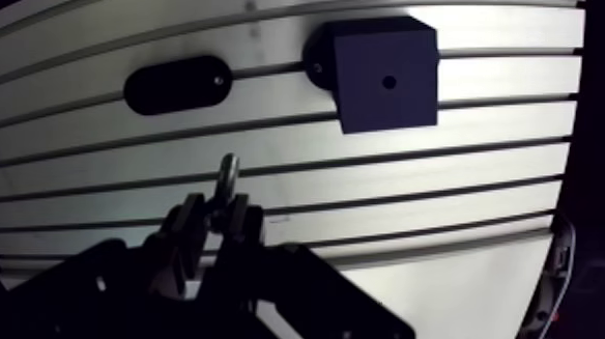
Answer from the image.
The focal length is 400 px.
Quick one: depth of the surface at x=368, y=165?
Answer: The surface at x=368, y=165 sits about 390mm away.
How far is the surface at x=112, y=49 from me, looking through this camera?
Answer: Roughly 334mm from the viewpoint.
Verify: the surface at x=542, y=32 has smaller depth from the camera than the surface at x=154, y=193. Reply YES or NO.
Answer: YES
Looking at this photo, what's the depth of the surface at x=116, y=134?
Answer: It's 370mm away.
